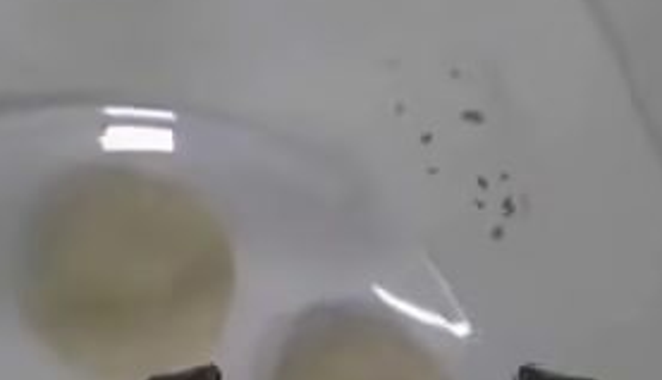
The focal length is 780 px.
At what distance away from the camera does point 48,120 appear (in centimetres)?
31.1

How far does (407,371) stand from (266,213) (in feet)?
0.314

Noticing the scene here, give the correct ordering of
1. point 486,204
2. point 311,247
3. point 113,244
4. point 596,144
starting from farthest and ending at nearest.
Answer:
point 596,144 > point 486,204 > point 311,247 > point 113,244

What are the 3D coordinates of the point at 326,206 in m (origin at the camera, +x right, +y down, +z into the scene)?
(-0.002, 0.008, 0.360)

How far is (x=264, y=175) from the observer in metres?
0.348

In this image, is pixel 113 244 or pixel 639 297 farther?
pixel 639 297

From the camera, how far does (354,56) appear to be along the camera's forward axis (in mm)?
411

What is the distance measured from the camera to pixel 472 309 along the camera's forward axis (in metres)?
0.386

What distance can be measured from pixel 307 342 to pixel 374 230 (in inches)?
2.47

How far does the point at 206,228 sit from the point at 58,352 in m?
0.078

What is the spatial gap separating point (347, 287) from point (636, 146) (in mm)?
228

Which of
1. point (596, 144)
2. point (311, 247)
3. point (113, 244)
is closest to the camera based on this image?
point (113, 244)

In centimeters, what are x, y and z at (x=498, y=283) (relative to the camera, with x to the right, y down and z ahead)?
(8.5, 4.8, 39.9)

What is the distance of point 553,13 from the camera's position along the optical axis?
0.487 meters

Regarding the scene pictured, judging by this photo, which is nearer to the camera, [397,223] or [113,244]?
[113,244]

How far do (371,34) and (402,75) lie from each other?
1.08 inches

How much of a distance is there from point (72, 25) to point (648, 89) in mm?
352

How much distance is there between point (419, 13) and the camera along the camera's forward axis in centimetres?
44.1

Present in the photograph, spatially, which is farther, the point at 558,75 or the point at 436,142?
the point at 558,75

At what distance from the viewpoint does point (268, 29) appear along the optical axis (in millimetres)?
394

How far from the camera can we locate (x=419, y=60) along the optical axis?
1.404 ft

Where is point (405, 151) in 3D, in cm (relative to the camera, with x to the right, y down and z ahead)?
(3.8, -2.0, 40.3)

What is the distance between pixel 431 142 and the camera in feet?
1.353
